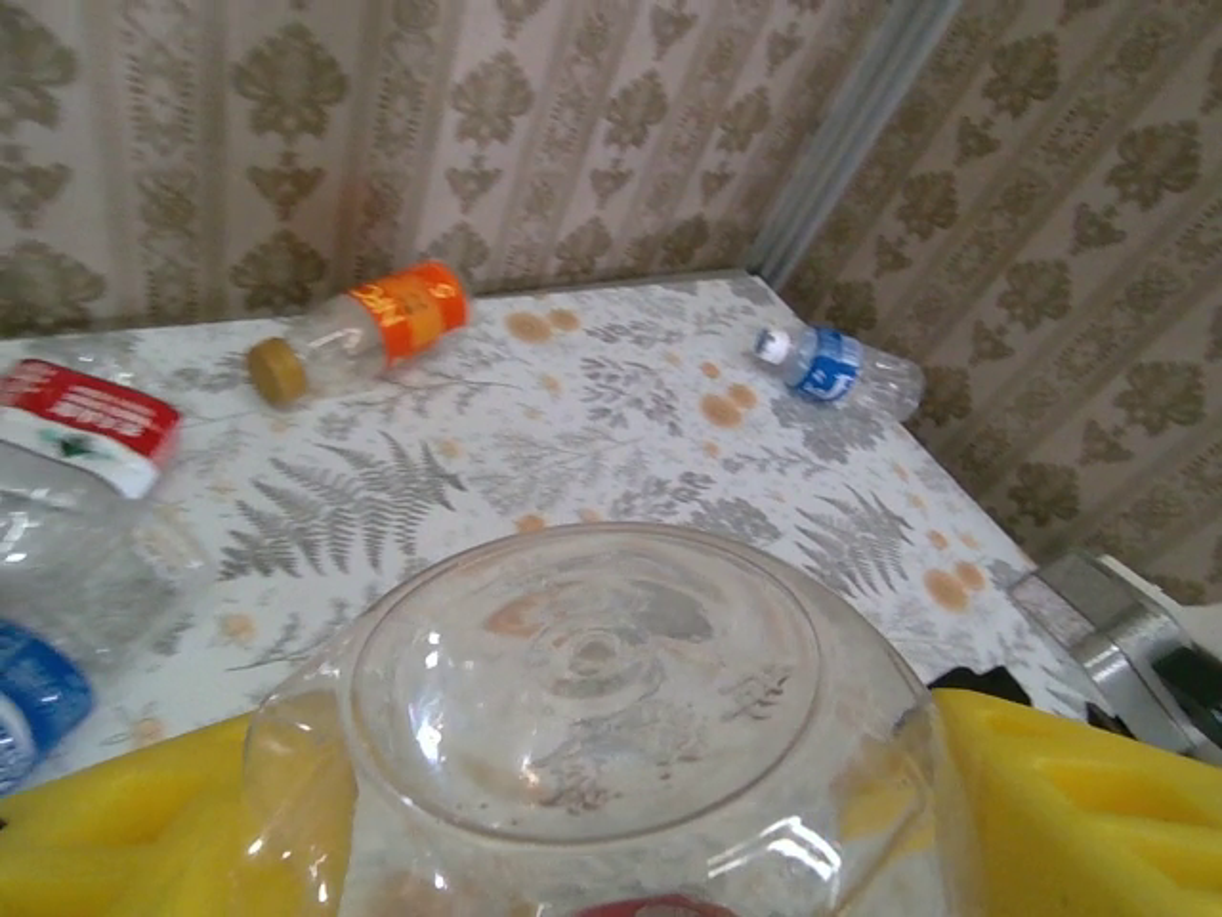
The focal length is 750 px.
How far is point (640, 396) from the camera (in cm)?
62.8
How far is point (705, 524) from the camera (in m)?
0.556
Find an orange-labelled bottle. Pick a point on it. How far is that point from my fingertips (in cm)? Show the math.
Where the fingertips would meet: pixel (631, 732), depth ≈ 9.4 cm
Orange-labelled bottle: pixel (354, 335), depth ≈ 48.8 cm
Forward = object depth - fingertip depth = 48.8 - 9.4 = 39.4 cm
Right of the fingertips ≈ -17.5 cm
Down from the fingertips ≈ -11.6 cm
Distance = √(forward² + right² + down²) = √(39.4² + (-17.5)² + (-11.6)²) = 44.6 cm
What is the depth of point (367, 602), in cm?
41.3
